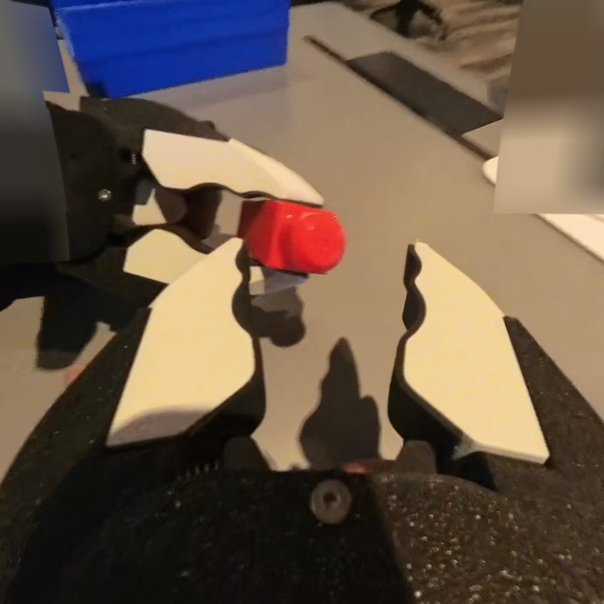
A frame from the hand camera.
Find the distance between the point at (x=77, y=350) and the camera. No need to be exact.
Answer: 26 centimeters
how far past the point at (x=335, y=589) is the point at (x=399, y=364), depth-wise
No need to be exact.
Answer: 3 centimeters
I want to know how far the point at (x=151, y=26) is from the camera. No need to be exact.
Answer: 39 centimeters
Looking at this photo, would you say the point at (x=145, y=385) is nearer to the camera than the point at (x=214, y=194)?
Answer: yes
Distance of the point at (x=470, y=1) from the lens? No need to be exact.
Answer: 308 centimeters
